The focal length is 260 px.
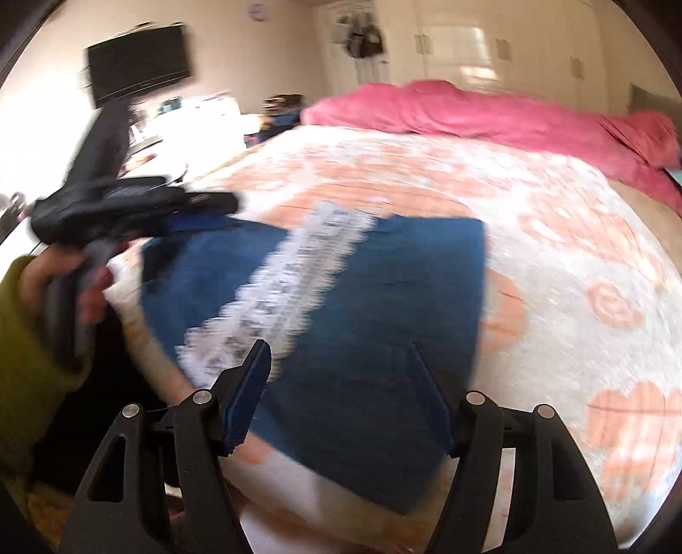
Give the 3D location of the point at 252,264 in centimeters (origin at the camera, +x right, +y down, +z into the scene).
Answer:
(-8.8, -1.7, 25.4)

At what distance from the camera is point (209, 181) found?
1.926 feet

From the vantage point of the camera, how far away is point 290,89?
2258 mm

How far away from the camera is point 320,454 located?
0.123 meters

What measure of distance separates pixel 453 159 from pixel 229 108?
63.51 inches

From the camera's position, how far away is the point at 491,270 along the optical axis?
0.216 meters

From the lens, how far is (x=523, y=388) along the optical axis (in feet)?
0.409

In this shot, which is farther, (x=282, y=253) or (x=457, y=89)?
(x=457, y=89)

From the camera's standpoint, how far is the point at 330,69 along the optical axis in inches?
104.90

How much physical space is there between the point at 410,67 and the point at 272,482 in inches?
115.94

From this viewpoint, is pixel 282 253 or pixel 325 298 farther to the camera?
pixel 282 253

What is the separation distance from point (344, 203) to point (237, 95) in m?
2.193

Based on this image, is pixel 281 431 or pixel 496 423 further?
pixel 281 431

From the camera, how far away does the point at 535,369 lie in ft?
0.429

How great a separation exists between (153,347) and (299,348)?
0.175 meters

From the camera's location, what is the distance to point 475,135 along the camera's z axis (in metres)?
0.627

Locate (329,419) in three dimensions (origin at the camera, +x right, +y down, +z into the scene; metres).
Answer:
(-0.006, 0.081, 0.137)
